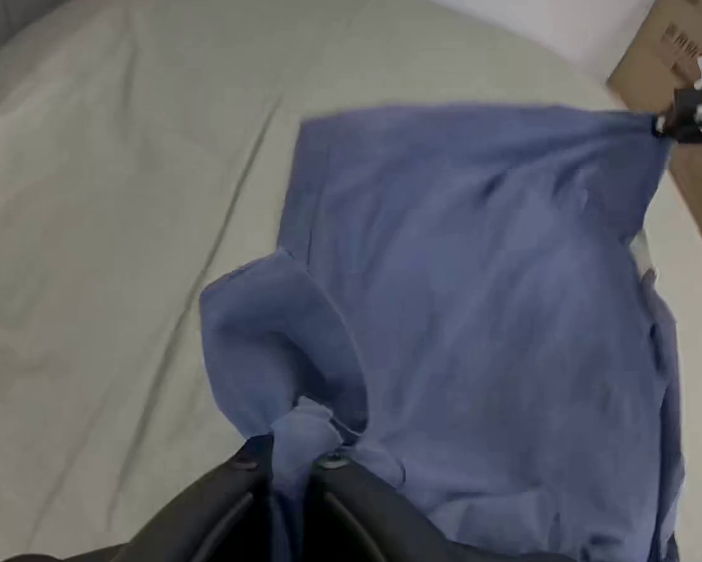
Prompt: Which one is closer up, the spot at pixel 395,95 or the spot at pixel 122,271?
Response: spot at pixel 122,271

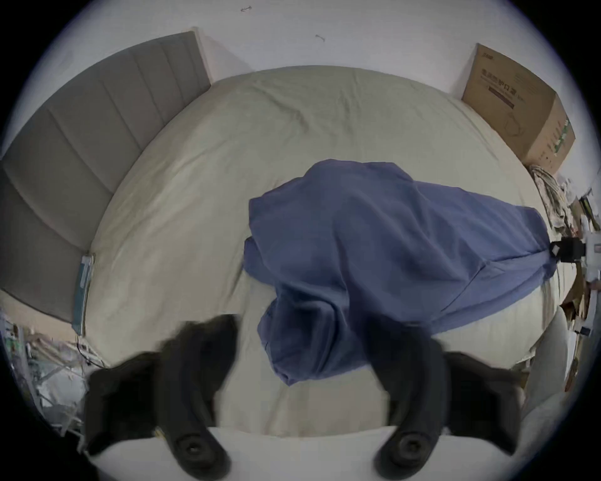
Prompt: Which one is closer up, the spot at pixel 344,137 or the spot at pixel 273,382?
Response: spot at pixel 273,382

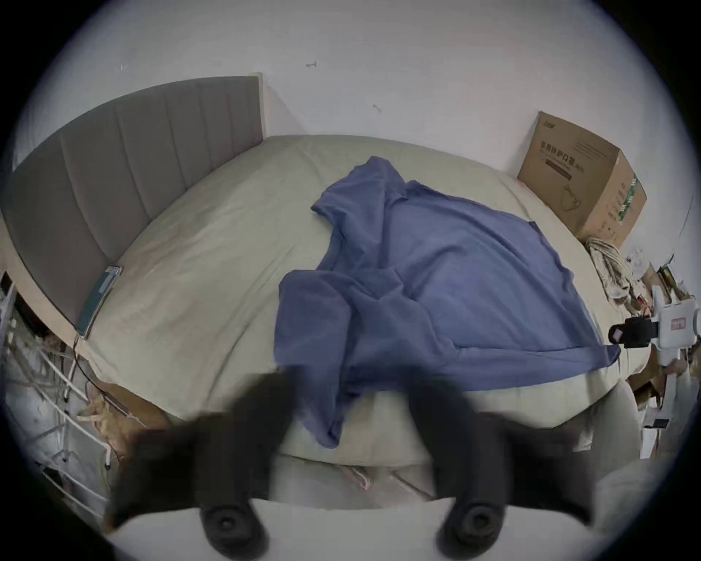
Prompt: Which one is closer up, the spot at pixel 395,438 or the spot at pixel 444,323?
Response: spot at pixel 395,438

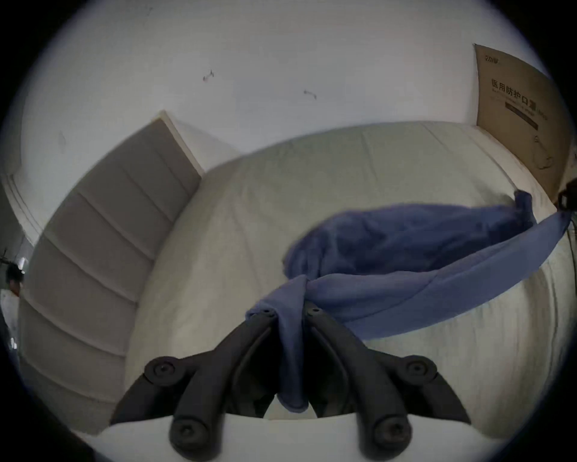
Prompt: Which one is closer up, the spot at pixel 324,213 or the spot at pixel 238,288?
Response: spot at pixel 238,288

